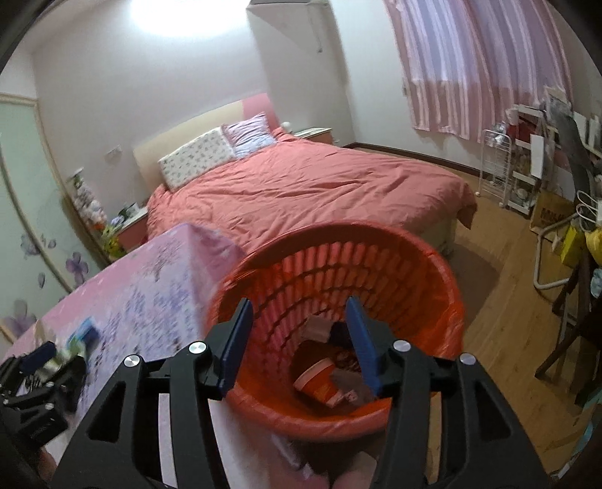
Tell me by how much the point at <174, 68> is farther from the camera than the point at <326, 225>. The point at <174, 68> is more remote from the camera than the point at <326, 225> by 1.153 metres.
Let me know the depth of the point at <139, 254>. Along the camera's viewing axis, the point at <139, 254> is 0.408 metres out.
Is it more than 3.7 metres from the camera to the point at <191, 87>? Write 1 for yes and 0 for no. 0
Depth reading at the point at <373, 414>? The image puts the point at <373, 414> at a depth of 0.129 metres.
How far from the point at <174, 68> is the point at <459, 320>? The distance of the point at <459, 320> from the point at <174, 68> is about 2.592 metres.
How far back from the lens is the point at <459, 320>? The depth of the point at <459, 320> is 0.162 metres.
